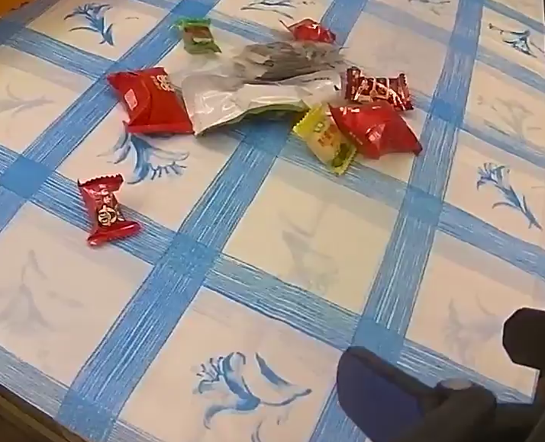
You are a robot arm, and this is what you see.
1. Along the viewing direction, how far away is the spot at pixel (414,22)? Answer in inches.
20.5
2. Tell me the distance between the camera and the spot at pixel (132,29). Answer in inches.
17.4
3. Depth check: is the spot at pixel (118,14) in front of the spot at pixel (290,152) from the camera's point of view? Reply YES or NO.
NO
